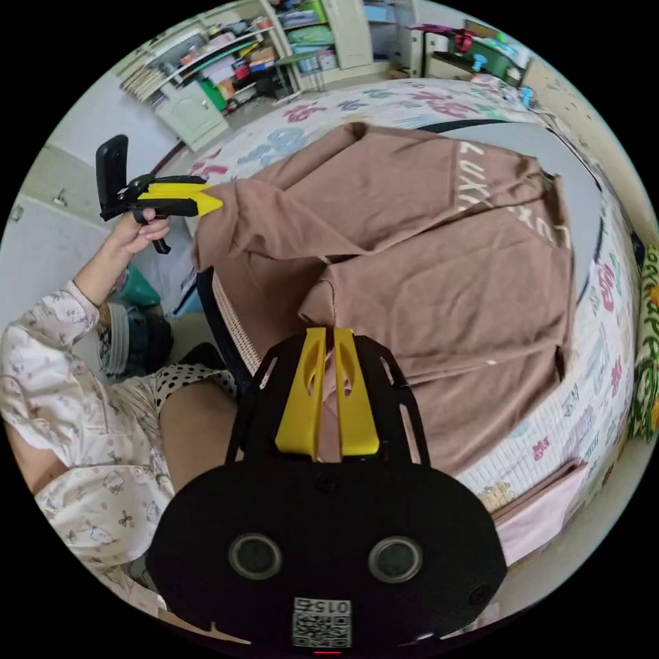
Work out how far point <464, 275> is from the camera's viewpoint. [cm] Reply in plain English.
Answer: The depth of point <464, 275> is 27.2 centimeters.
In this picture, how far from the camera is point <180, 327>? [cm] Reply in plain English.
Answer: The camera is separated from point <180, 327> by 119.5 centimeters.
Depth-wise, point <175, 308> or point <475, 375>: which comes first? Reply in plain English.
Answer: Checking point <175, 308> against point <475, 375>, the one with less depth is point <475, 375>.
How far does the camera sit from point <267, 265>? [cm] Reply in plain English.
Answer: The estimated depth of point <267, 265> from the camera is 34.0 centimeters.
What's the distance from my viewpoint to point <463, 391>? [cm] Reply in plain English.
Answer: From the lens, point <463, 391> is about 26.8 centimeters away.
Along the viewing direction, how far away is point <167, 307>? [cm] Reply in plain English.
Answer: The picture puts point <167, 307> at a depth of 70.1 centimeters.
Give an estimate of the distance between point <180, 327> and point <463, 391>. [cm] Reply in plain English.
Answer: Straight-line distance, point <180, 327> to point <463, 391>: 160.8 centimeters.
